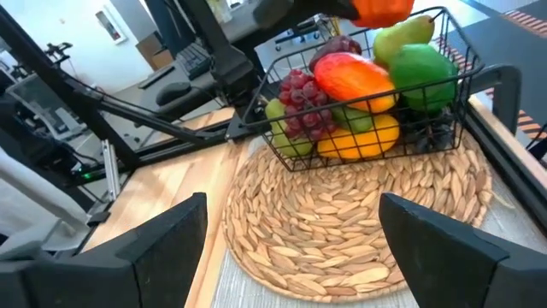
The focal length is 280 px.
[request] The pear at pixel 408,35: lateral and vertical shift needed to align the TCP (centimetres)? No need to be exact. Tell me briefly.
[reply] Shift it 17 centimeters right and 8 centimeters up.
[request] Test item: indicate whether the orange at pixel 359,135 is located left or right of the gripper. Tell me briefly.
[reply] Right, that's it.
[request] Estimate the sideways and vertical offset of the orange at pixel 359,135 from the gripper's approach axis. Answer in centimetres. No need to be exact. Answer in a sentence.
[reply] It's 10 centimeters right and 5 centimeters down in the gripper's frame.
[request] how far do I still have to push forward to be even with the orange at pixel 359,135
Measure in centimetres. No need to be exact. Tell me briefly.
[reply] Approximately 26 centimeters.
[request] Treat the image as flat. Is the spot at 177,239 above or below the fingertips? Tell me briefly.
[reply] The spot at 177,239 appears below the fingertips in the image.
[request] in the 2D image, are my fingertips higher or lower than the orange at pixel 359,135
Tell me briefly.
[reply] In the 2D image, the fingertips appear lower than the orange at pixel 359,135.
